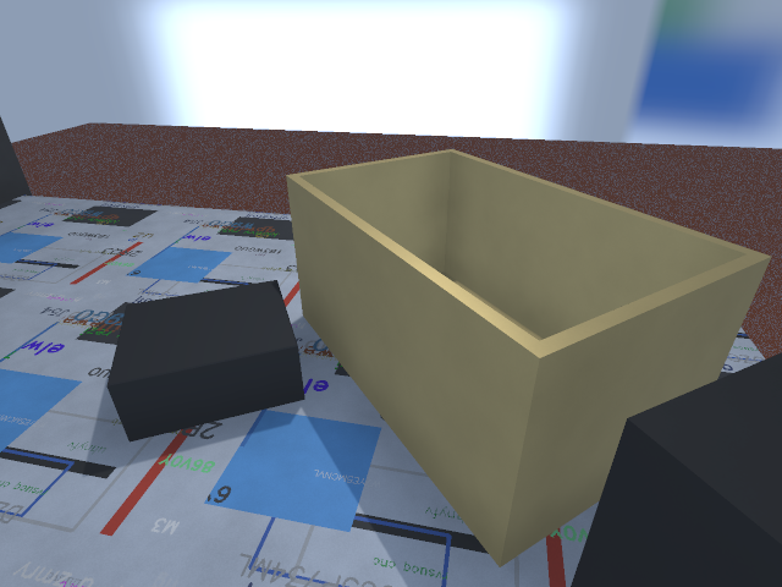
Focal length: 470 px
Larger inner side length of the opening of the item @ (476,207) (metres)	0.241m
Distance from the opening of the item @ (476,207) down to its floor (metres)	0.117m
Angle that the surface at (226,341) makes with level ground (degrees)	0°
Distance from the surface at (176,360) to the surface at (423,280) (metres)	0.168m
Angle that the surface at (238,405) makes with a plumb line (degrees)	0°
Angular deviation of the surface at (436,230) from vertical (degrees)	0°
